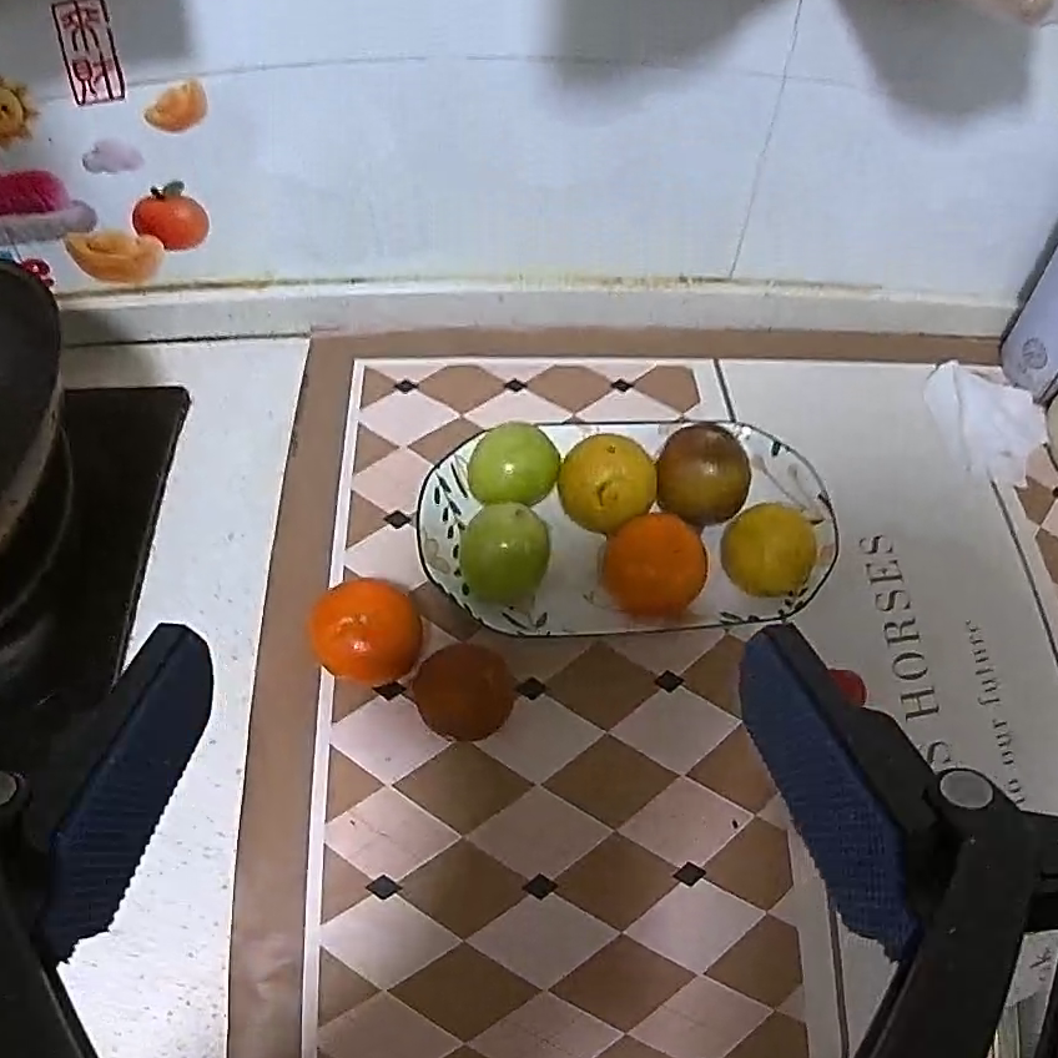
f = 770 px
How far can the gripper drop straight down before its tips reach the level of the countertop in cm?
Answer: 30.4 cm.
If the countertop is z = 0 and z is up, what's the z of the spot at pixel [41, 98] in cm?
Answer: 23.1 cm.
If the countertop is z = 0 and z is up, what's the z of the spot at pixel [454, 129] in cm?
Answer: 17.6 cm.
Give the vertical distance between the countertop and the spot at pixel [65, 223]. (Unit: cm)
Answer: 11.9 cm.
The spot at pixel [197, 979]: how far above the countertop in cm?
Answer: 0.0 cm.
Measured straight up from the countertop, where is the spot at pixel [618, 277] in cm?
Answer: 4.4 cm.
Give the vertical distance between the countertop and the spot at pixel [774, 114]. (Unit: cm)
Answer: 20.0 cm.
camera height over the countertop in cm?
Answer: 42.6 cm.
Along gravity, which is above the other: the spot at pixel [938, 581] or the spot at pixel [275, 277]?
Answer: The spot at pixel [275, 277].
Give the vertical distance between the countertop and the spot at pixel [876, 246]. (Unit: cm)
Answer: 8.8 cm.
